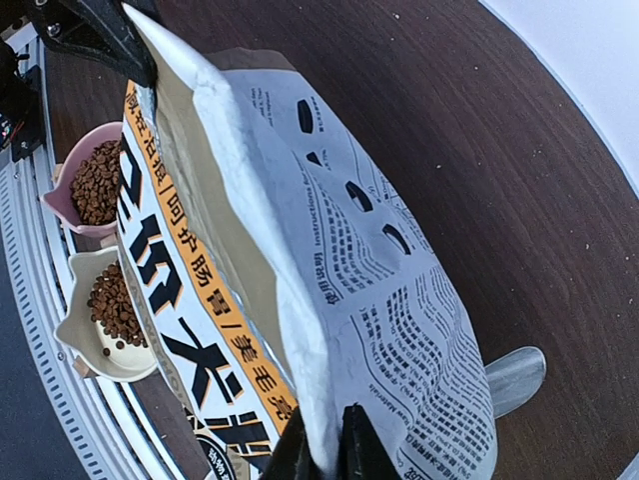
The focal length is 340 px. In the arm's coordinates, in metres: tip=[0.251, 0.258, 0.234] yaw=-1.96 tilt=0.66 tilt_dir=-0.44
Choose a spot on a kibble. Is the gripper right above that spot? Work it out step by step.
Kibble: at (110, 302)
Where the gripper would land: (330, 419)
Gap right in the picture ≈ -0.209 m
Gap up in the picture ≈ 0.042 m
Picture right, in the arm's axes = (cos(yaw), sin(yaw)) = (cos(-1.96), sin(-1.96)) = (-0.379, -0.925)
Picture up, in the arm's axes = (-sin(yaw), cos(yaw)) = (0.925, -0.379)
Move = gap right * picture right + gap up * picture up = -0.209 * (-0.379, -0.925) + 0.042 * (0.925, -0.379) = (0.118, 0.177) m
Target = tip + move = (0.251, 0.258) + (0.118, 0.177) = (0.369, 0.435) m
Distance to move = sqrt(0.118^2 + 0.177^2) = 0.213 m
Lined up (within 0.02 m)? 0.213 >= 0.02, so no
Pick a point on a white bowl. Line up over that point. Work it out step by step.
White bowl: at (130, 364)
Where the gripper would land: (330, 419)
Gap right in the picture ≈ -0.187 m
Gap up in the picture ≈ -0.018 m, after correcting for the viewing angle (in raw pixels, the point is above the landing spot)
Picture right, in the arm's axes = (cos(yaw), sin(yaw)) = (cos(-1.96), sin(-1.96)) = (-0.379, -0.925)
Picture up, in the arm's axes = (-sin(yaw), cos(yaw)) = (0.925, -0.379)
Move = gap right * picture right + gap up * picture up = -0.187 * (-0.379, -0.925) + (-0.018) * (0.925, -0.379) = (0.054, 0.180) m
Target = tip + move = (0.251, 0.258) + (0.054, 0.180) = (0.305, 0.438) m
Distance to move = sqrt(0.054^2 + 0.180^2) = 0.188 m
Lined up before the move (within 0.02 m)? 0.188 >= 0.02, so no
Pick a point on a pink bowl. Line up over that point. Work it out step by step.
Pink bowl: at (58, 200)
Where the gripper would land: (330, 419)
Gap right in the picture ≈ -0.282 m
Gap up in the picture ≈ 0.144 m
Picture right, in the arm's axes = (cos(yaw), sin(yaw)) = (cos(-1.96), sin(-1.96)) = (-0.379, -0.925)
Picture up, in the arm's axes = (-sin(yaw), cos(yaw)) = (0.925, -0.379)
Move = gap right * picture right + gap up * picture up = -0.282 * (-0.379, -0.925) + 0.144 * (0.925, -0.379) = (0.240, 0.206) m
Target = tip + move = (0.251, 0.258) + (0.240, 0.206) = (0.491, 0.464) m
Distance to move = sqrt(0.240^2 + 0.206^2) = 0.316 m
Lined up before the move (within 0.02 m)? 0.316 >= 0.02, so no
